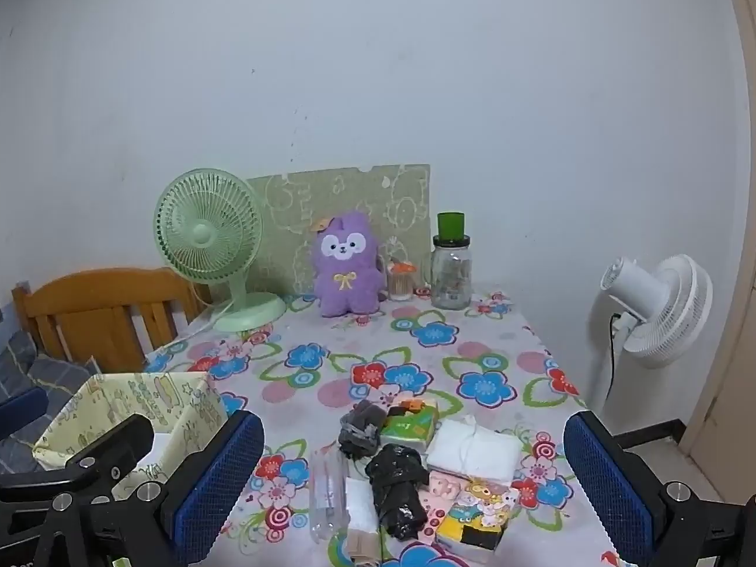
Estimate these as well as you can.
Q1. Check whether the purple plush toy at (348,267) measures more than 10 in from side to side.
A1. no

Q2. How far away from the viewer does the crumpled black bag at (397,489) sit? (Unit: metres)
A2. 0.283 m

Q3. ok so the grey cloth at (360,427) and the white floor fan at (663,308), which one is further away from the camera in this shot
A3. the white floor fan

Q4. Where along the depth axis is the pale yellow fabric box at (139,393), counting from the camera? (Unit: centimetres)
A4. 33.5 cm

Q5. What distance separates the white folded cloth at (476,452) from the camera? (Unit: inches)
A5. 13.1 in

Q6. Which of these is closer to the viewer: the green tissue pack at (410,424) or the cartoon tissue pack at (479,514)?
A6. the cartoon tissue pack

